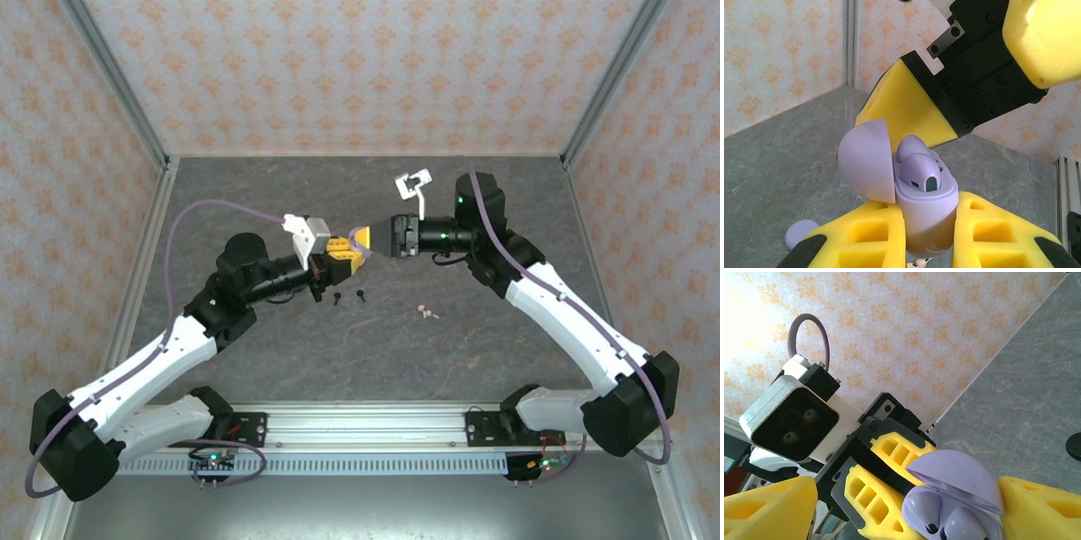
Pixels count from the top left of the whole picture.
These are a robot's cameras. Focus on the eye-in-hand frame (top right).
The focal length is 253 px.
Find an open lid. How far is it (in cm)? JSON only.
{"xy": [866, 160], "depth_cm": 7.2}
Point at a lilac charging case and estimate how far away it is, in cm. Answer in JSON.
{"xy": [926, 206], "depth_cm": 7.2}
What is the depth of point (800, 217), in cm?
42.0
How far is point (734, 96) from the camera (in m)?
0.571
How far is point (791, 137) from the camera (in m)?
0.591
